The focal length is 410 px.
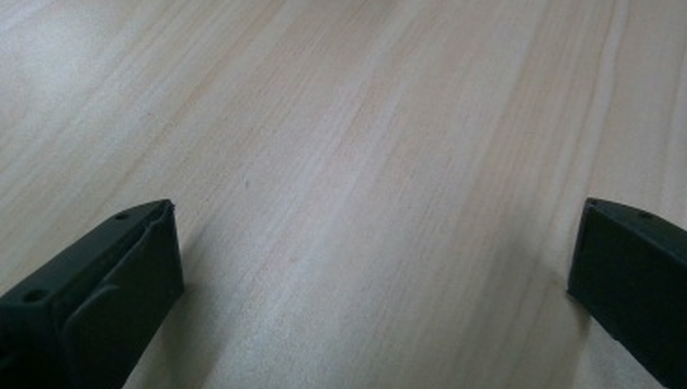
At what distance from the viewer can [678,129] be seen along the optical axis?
0.145m

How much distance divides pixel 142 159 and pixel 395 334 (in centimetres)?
9.9

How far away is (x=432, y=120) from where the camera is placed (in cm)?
14.2

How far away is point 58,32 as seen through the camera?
159 mm

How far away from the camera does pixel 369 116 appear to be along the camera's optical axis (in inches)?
5.60

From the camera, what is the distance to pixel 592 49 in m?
0.161

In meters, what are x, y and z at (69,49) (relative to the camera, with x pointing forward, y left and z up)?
(0.155, 0.108, 0.057)

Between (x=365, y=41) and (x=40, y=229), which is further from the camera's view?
(x=365, y=41)

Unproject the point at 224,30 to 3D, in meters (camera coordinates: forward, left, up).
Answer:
(0.160, 0.048, 0.066)

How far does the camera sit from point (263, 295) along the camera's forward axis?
11.6cm

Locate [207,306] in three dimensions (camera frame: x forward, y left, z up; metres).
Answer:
(0.114, 0.039, -0.032)

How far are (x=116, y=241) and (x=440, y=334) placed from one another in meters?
0.084

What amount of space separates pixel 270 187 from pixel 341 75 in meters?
0.052

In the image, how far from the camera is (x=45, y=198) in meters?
0.127

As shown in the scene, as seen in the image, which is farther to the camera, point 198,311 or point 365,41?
point 365,41

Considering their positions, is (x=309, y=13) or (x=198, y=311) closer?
(x=198, y=311)

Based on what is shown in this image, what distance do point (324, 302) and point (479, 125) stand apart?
0.264 feet

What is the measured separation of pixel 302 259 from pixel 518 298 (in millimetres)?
64

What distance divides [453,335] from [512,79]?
0.098 metres

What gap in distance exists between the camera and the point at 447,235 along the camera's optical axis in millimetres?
124

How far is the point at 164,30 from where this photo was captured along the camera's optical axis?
0.160 m
